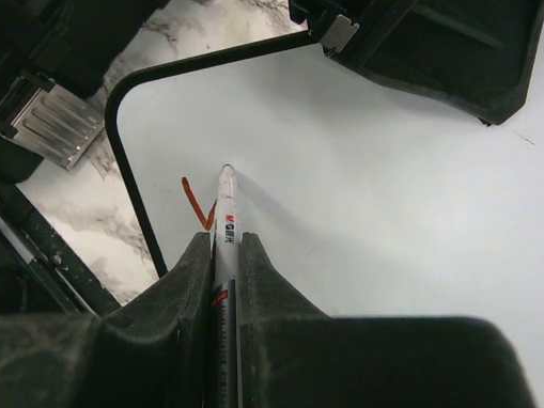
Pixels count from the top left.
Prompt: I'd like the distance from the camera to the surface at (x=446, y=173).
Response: about 174 millimetres

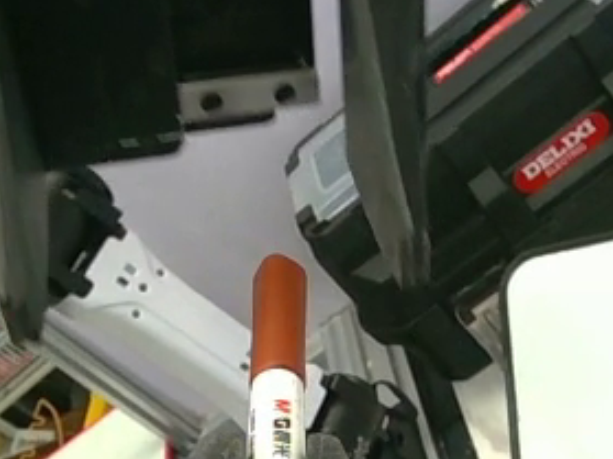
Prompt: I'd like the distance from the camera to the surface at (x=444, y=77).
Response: about 703 millimetres

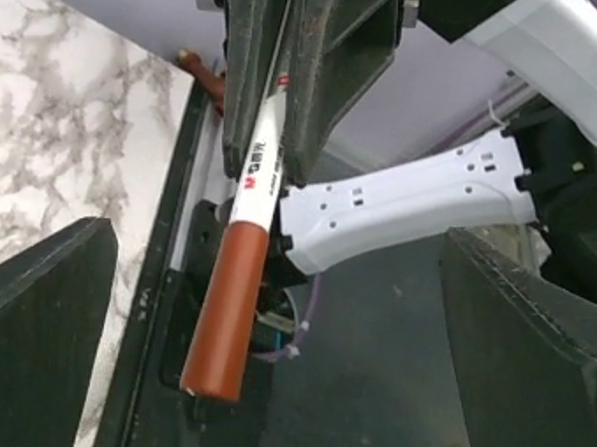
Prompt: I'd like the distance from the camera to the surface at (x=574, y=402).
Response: about 77 millimetres

